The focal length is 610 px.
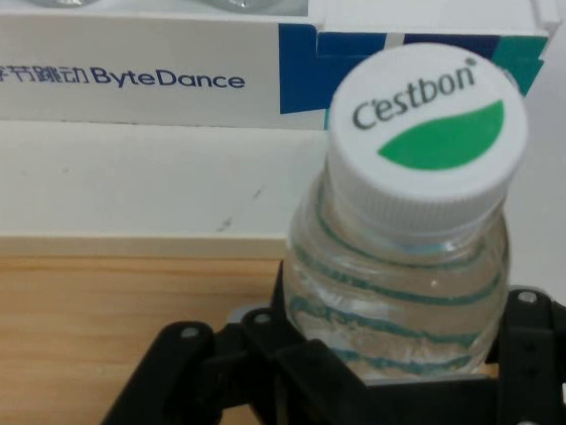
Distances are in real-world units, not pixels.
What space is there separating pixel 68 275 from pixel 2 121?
0.107 m

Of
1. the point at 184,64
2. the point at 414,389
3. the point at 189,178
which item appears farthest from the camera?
the point at 189,178

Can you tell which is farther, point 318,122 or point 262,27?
point 318,122

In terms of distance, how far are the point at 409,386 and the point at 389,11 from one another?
19.9 centimetres

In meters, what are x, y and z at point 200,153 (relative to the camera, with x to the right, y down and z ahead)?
(-0.044, -0.032, 0.327)

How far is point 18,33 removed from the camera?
0.908 ft

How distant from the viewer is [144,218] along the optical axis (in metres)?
0.309

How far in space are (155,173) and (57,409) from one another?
0.124 meters

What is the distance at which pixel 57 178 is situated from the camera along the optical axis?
12.58 inches

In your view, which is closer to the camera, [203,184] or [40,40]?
[40,40]

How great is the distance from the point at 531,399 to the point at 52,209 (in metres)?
0.262

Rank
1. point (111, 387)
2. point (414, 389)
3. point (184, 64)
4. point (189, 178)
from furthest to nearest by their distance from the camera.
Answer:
1. point (189, 178)
2. point (184, 64)
3. point (111, 387)
4. point (414, 389)

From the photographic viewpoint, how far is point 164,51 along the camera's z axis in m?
0.283

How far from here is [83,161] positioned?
324 millimetres

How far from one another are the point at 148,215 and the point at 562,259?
0.205 metres

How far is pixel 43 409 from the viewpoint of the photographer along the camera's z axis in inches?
10.25

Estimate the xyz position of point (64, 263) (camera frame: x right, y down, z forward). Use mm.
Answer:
(-104, 24, 290)

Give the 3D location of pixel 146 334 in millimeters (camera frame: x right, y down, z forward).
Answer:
(-61, 55, 274)

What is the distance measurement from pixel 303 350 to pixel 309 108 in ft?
0.694

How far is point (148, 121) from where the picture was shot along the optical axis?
1.087 ft

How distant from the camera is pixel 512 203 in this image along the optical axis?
1.029 feet

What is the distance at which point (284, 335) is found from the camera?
5.38 inches

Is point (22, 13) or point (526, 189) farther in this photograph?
point (526, 189)
